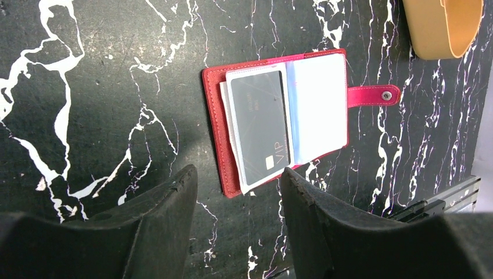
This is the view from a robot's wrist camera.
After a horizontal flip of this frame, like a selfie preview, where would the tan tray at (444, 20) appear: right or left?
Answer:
left
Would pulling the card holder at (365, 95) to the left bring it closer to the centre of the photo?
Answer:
yes
